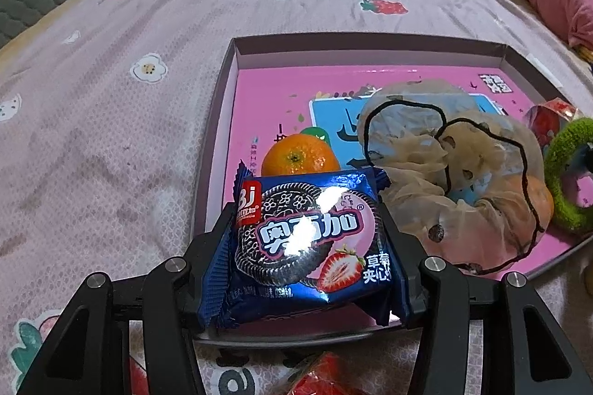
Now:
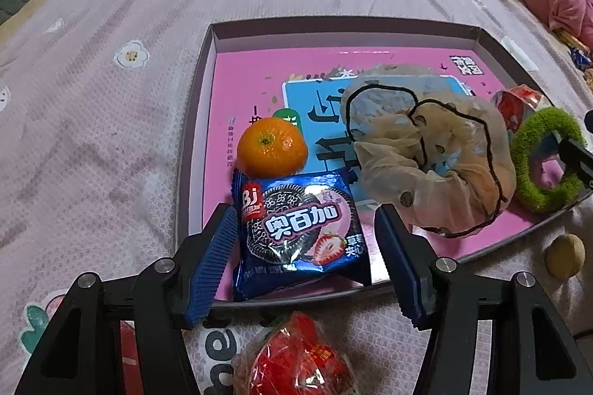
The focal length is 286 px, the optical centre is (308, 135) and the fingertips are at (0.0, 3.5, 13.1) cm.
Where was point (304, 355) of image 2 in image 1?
out of view
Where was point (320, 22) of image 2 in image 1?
[346, 38]
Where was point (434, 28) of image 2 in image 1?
[460, 46]
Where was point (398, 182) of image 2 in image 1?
[424, 213]
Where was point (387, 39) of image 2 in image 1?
[415, 57]
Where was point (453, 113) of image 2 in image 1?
[485, 134]
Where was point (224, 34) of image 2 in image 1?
[246, 50]
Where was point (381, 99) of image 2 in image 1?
[404, 118]
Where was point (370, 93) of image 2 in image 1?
[393, 110]
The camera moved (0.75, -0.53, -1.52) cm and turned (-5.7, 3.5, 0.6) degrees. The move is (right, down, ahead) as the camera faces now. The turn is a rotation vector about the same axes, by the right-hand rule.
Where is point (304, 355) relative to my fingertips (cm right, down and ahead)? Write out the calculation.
Same point in image 1: out of view, so can't triangulate
Depth ≈ 8.1 cm
Right of the camera ≈ -0.1 cm
Down from the camera ≈ 8.0 cm
From the fingertips = (right, down, depth) − fingertips = (-0.1, 8.0, 8.1) − (0.0, 3.5, 13.1) = (-0.1, 4.5, -5.0) cm
Between the fingers? no
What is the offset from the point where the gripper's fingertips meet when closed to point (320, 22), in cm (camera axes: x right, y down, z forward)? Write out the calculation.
Same point in image 1: (346, 38)
Lens distortion: too large to triangulate
Depth ≈ 25.3 cm
Right of the camera ≈ 1.1 cm
Down from the camera ≈ -10.6 cm
From the fingertips = (right, down, depth) − fingertips = (1.1, -10.6, 25.3) − (0.0, 3.5, 13.1) = (1.1, -14.1, 12.2) cm
Between the fingers? no
